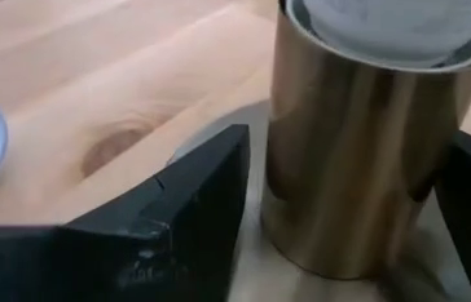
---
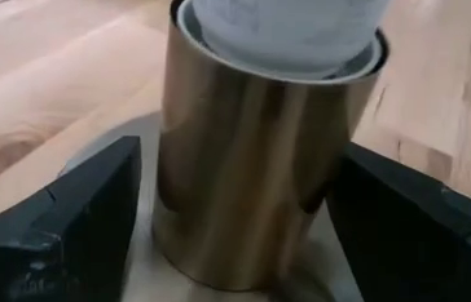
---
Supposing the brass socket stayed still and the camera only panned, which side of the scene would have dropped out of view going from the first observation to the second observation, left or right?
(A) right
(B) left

(B) left

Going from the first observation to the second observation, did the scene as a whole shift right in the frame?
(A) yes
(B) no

(B) no

